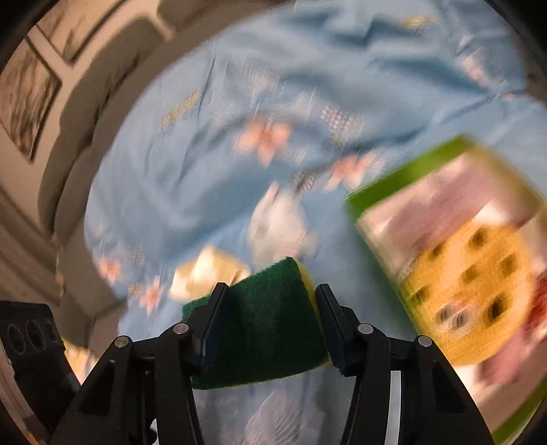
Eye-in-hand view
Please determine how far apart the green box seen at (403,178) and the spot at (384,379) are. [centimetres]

22.0 cm

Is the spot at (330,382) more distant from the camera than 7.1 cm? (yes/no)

yes

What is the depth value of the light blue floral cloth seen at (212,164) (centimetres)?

37.1 cm

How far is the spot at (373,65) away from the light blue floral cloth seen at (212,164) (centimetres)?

38.6 cm

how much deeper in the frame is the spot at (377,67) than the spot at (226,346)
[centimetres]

17.8 cm

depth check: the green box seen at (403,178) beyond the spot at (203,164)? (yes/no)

no

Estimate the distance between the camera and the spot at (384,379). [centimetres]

4.8 cm

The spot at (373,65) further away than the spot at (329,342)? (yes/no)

yes

